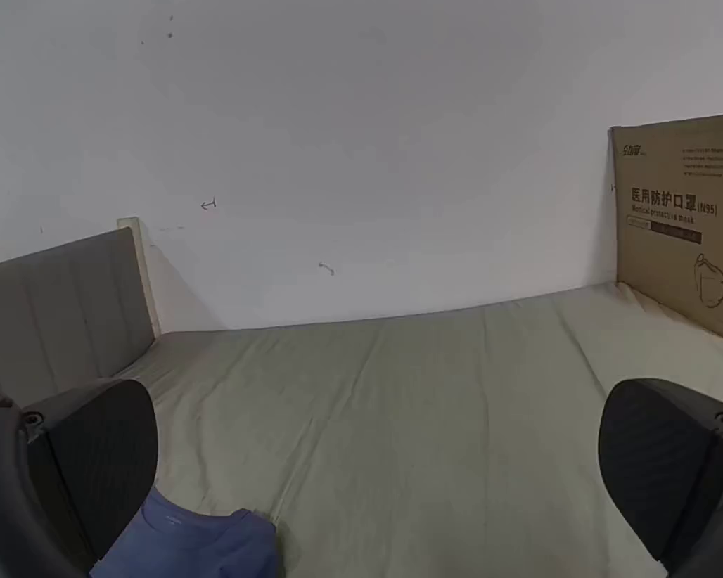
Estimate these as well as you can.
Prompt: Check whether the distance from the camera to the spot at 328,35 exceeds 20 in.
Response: yes

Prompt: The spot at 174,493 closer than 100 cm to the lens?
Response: yes

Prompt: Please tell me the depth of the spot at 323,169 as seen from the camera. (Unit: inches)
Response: 42 in

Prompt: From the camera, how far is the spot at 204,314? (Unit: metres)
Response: 1.22 m

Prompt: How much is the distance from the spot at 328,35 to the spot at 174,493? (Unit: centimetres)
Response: 112 cm

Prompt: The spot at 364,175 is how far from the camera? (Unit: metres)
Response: 1.08 m

